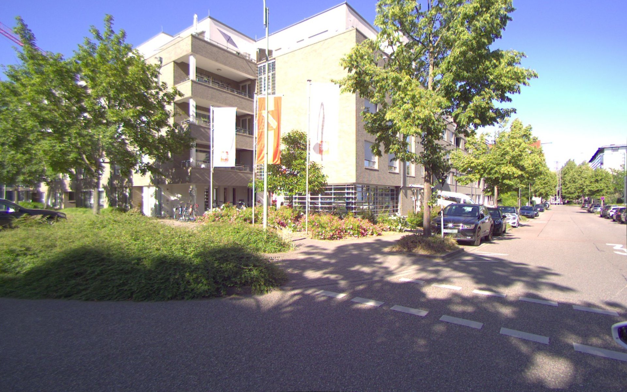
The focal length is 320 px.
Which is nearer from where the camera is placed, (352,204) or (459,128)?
(459,128)

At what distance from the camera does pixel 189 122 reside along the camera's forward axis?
72.1 ft

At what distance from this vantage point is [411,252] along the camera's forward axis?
947cm

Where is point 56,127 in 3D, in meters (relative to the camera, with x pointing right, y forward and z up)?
(-11.90, 14.77, 3.11)

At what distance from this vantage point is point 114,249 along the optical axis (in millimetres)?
5826

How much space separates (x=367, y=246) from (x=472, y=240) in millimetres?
5180

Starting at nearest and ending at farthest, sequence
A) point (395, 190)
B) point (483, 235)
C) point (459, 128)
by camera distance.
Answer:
point (459, 128) → point (483, 235) → point (395, 190)

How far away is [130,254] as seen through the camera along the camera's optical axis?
19.0ft

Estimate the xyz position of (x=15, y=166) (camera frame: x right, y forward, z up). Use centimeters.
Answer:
(-2554, 2737, 261)

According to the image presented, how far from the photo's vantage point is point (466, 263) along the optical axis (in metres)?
8.16

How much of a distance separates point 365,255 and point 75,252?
6443 millimetres

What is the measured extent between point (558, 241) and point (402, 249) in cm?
842

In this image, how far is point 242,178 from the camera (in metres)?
25.6

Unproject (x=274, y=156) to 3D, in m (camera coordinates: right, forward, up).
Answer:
(-1.90, 14.87, 1.83)

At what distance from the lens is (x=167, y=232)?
6.31 metres

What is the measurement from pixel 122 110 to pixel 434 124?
13.9 m

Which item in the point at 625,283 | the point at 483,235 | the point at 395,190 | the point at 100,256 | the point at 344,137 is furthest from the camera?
the point at 395,190

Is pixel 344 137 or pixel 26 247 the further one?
pixel 344 137

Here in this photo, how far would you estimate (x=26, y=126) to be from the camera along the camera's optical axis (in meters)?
18.2

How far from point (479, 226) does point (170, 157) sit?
20564mm

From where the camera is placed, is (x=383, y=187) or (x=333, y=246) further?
(x=383, y=187)

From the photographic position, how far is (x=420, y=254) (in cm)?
910

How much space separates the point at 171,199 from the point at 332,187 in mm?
12712
